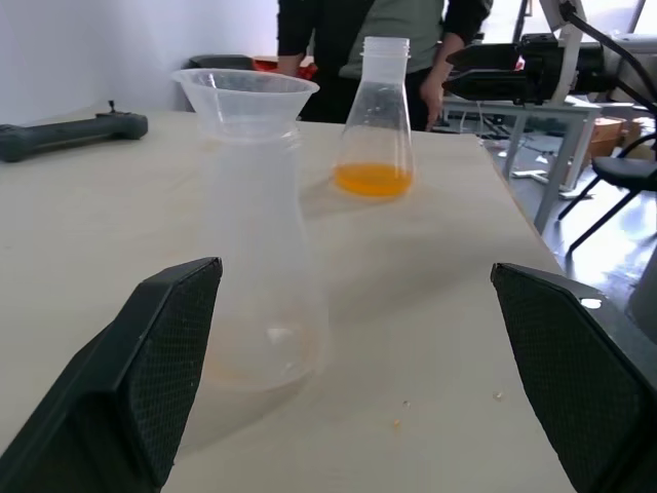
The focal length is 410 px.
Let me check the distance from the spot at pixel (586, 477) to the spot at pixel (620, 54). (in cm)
Close to 36.8 cm.
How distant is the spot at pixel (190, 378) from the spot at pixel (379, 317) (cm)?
19.3 cm
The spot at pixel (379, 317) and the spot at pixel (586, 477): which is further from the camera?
Looks like the spot at pixel (379, 317).
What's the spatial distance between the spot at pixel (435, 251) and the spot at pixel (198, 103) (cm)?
That's roughly 25.9 cm.
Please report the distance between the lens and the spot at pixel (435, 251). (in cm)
Its depth is about 35.7 cm.
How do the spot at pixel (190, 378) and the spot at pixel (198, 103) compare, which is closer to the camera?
Closer: the spot at pixel (190, 378)
